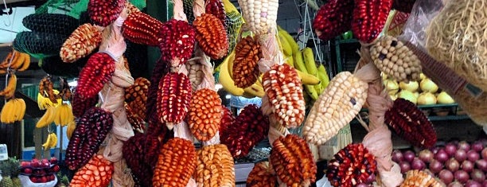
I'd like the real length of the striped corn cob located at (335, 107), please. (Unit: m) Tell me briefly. 0.16 m.
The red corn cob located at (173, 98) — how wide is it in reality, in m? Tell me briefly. Maybe 0.06 m.
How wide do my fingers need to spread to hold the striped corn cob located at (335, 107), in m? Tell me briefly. Close to 0.08 m.
